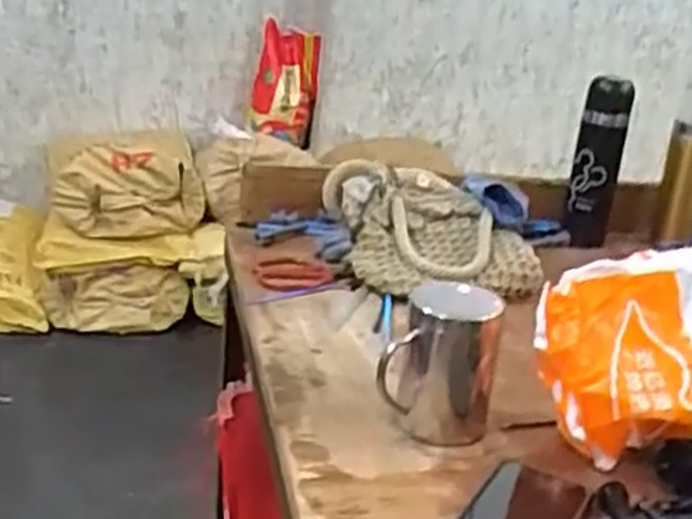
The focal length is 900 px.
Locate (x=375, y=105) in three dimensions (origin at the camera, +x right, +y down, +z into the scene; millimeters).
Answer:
(88, -458, 2671)

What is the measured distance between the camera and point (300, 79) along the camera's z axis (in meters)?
2.639

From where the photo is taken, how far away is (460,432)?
0.754 meters

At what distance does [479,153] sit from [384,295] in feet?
5.719

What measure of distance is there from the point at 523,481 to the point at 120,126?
2061mm

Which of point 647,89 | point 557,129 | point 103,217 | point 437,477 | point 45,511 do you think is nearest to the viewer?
point 437,477

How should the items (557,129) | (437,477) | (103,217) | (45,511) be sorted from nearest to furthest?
(437,477)
(45,511)
(103,217)
(557,129)

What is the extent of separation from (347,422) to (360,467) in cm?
6.8

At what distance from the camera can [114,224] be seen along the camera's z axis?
2.301 metres

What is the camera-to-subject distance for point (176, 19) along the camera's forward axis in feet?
7.788

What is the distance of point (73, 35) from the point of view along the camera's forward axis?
2617 mm

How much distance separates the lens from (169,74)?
9.079 feet

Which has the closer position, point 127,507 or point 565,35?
point 127,507

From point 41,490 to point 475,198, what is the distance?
51.77 inches

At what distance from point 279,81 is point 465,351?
6.803 ft

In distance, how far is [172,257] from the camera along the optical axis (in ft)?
7.716

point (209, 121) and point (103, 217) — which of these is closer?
point (103, 217)

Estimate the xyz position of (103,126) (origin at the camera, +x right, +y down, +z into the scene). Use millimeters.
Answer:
(-697, -383, 2572)

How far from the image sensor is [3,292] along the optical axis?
232.0 cm

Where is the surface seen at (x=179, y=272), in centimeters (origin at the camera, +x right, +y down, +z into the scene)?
(-44.1, 3.6, 237.7)

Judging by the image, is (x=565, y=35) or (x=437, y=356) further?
(x=565, y=35)

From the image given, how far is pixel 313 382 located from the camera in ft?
2.717

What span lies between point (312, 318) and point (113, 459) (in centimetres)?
129.1
